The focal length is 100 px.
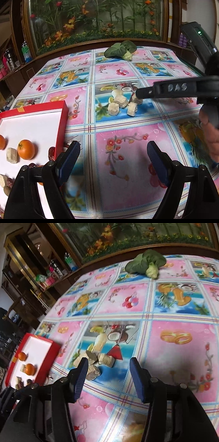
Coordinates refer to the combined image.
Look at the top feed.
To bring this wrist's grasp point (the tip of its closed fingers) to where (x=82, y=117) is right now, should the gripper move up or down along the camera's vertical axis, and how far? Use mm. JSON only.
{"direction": "up", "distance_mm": 25}

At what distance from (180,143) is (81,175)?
6.33 inches

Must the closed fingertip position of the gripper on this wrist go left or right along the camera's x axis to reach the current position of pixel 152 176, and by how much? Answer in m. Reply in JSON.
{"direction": "right", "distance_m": 0.051}

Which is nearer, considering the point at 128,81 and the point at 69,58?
the point at 128,81

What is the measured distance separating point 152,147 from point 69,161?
0.266 feet

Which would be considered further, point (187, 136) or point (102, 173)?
point (187, 136)

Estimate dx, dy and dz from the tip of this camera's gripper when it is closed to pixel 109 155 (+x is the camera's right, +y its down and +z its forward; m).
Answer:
(-0.005, 0.025, 0.009)

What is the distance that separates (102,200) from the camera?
9.2 cm

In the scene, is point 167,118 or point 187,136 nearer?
point 187,136

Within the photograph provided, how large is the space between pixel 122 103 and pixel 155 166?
0.126 m

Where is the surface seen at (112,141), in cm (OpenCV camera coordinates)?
(0.4, 4.9, 15.4)

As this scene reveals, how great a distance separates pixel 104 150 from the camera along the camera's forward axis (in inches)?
5.69

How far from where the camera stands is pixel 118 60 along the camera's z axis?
0.398m

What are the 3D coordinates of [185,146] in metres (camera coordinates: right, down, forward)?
(0.126, 0.059, 0.131)

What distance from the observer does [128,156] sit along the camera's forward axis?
13.4 centimetres

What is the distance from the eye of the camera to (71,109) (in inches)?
8.29

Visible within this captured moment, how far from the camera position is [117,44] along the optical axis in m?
0.393

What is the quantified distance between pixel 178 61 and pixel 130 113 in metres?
0.480

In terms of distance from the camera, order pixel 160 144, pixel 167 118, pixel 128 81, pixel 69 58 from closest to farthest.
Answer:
pixel 160 144 → pixel 167 118 → pixel 128 81 → pixel 69 58

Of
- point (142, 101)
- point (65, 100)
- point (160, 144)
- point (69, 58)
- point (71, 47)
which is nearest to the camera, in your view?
point (160, 144)

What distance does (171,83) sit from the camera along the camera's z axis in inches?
3.37

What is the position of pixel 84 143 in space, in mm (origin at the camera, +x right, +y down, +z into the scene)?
(-40, 53, 154)

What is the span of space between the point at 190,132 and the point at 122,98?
0.479 ft

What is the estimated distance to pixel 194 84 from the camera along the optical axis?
0.220 ft

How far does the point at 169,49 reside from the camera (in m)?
0.473

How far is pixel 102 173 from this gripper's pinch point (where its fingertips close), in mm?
49

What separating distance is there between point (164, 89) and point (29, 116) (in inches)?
10.61
